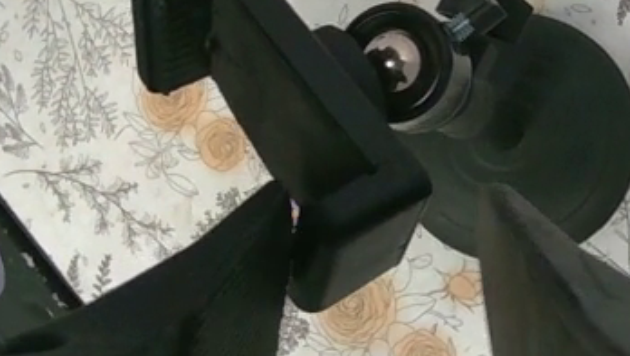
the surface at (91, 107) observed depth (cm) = 44.1
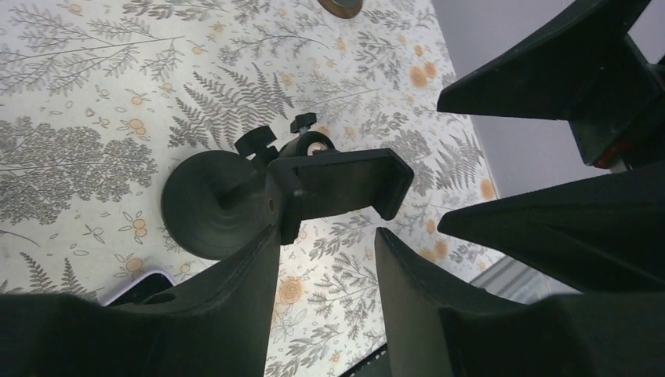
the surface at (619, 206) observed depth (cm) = 10.8
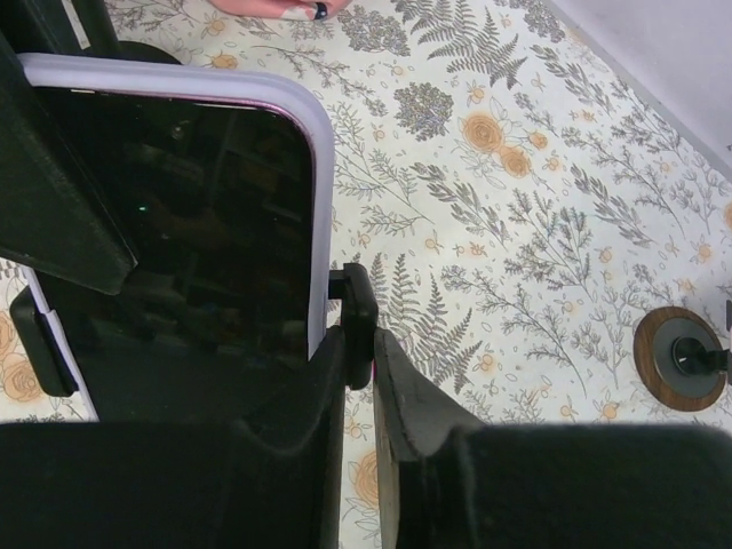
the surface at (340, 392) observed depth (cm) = 9.4
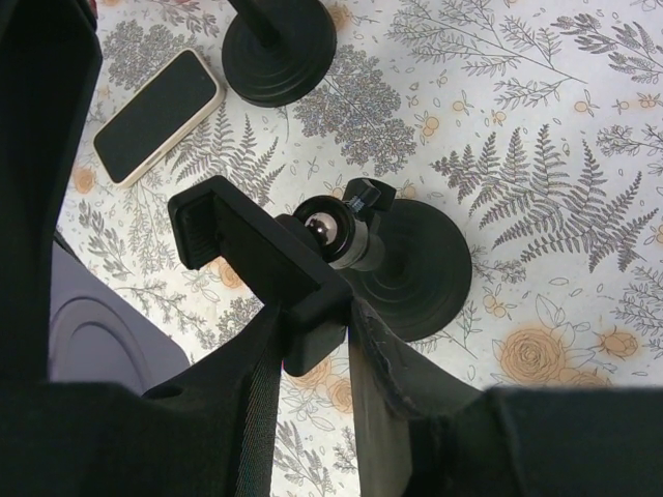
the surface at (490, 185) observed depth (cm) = 34.9
